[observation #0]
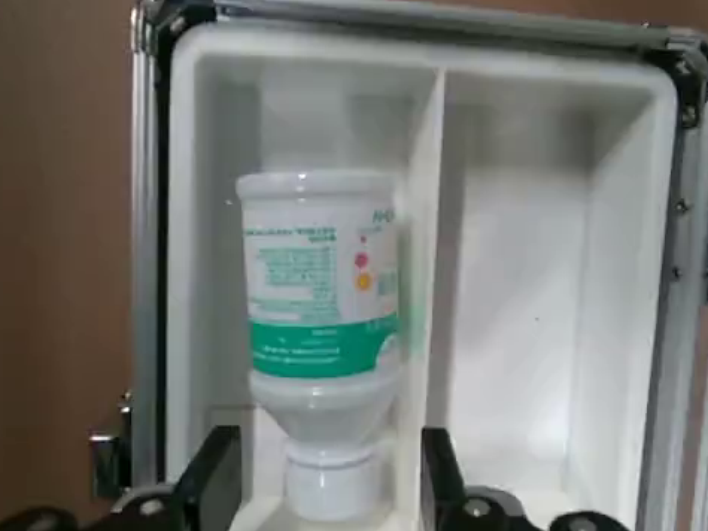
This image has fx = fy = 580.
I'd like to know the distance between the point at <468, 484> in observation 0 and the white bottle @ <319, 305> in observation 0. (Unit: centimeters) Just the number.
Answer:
9.9
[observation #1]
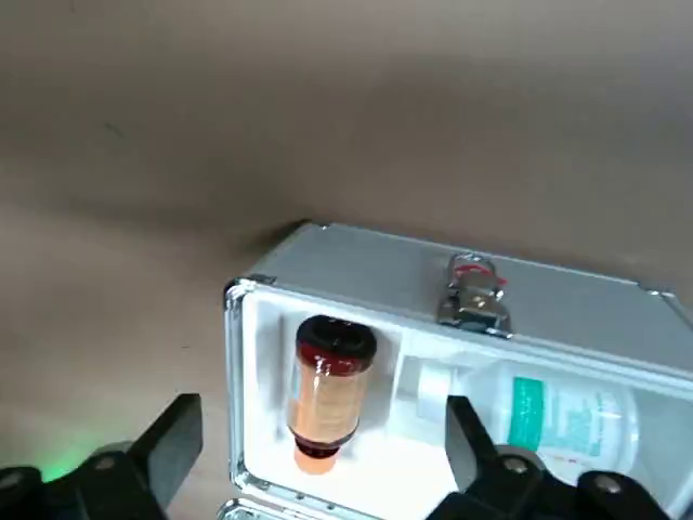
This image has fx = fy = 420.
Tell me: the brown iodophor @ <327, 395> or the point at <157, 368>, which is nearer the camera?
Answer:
brown iodophor @ <327, 395>
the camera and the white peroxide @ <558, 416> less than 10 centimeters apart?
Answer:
no
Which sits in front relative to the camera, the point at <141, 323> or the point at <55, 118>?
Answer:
point at <55, 118>
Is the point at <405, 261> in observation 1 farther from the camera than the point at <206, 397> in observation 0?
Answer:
yes
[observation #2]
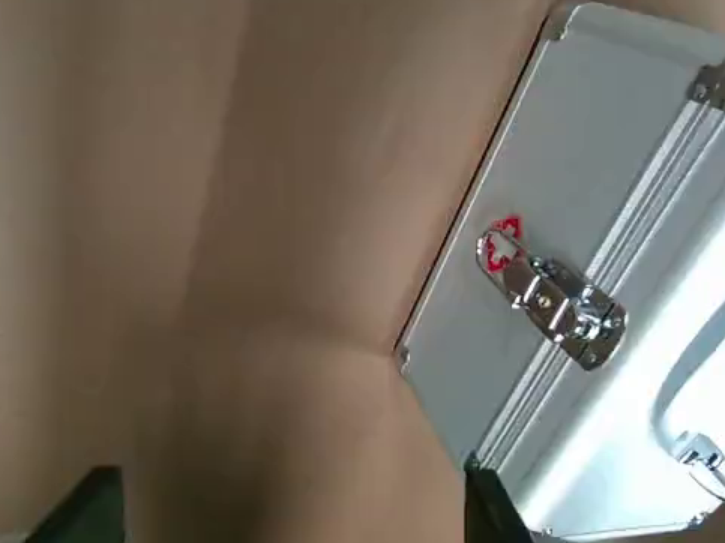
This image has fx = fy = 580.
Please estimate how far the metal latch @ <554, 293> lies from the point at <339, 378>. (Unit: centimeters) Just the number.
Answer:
18.4
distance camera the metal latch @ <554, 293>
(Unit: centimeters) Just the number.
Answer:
27.3
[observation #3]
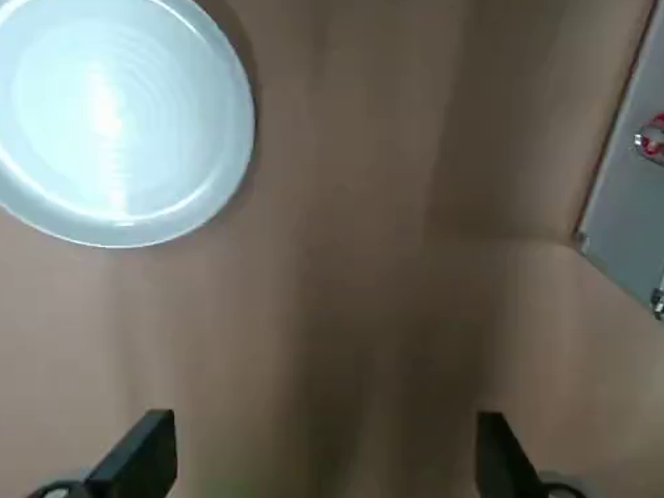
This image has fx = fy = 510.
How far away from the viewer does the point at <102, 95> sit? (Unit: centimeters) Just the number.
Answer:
33.7
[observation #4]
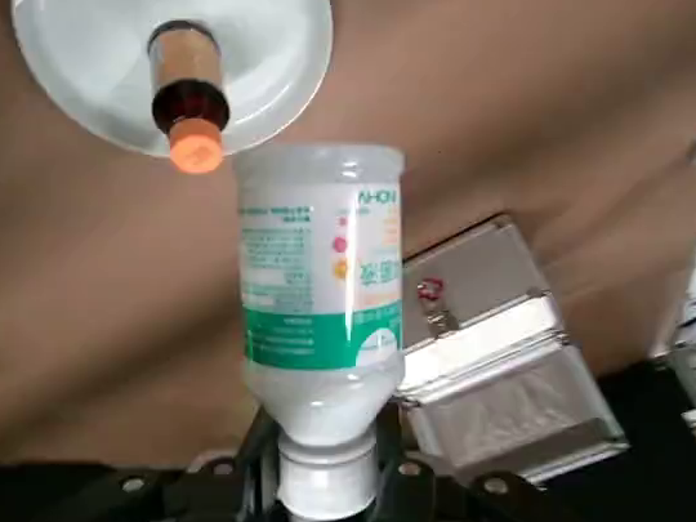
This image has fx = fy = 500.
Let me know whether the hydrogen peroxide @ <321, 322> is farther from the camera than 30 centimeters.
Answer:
no
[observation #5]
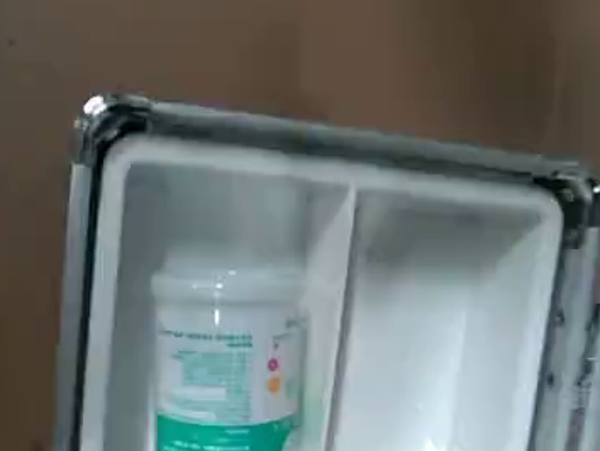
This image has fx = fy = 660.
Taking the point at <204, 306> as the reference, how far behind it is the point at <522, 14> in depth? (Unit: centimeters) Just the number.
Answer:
16.4
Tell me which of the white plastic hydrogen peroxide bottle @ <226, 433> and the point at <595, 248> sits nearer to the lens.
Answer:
white plastic hydrogen peroxide bottle @ <226, 433>
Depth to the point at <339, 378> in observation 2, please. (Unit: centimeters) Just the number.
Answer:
41.0
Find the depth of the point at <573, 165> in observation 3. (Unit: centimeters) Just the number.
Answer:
43.5
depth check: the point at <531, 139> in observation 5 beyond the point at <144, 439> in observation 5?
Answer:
yes
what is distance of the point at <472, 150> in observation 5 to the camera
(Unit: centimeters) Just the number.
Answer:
20.0
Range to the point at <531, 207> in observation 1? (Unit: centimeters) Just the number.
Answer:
27.3
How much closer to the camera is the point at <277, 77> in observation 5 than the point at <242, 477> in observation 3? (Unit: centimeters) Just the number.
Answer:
23.8
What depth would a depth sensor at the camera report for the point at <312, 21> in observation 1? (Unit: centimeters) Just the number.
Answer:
26.6
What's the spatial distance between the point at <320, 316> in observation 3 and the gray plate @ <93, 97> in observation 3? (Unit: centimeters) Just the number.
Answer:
24.7
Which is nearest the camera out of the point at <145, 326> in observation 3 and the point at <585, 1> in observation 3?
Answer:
point at <585, 1> in observation 3
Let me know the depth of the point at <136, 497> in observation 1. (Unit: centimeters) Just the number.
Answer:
7.9
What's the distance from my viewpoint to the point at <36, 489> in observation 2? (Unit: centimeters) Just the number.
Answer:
36.7
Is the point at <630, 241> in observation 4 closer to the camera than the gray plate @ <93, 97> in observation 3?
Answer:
no
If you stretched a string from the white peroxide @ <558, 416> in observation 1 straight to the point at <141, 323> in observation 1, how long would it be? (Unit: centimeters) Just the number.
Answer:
37.1
